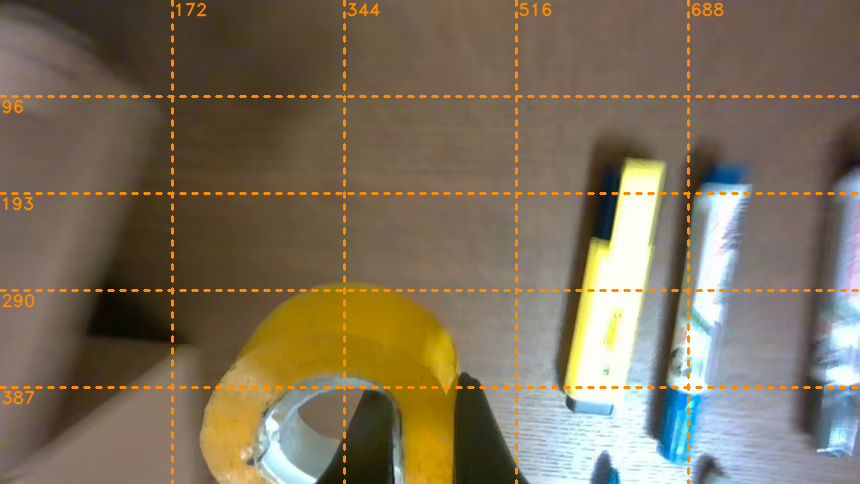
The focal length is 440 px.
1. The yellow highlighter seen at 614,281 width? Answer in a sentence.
Side to side, the width of the yellow highlighter seen at 614,281 is about 1.0 inches.
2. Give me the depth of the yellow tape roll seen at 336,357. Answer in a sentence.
The yellow tape roll seen at 336,357 has a depth from the camera of 3.4 inches.
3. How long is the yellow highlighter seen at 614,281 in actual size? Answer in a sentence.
Tip to tip, the yellow highlighter seen at 614,281 measures about 4.6 inches.
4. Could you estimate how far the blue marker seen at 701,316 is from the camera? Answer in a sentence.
The depth at the blue marker seen at 701,316 is 7.4 inches.
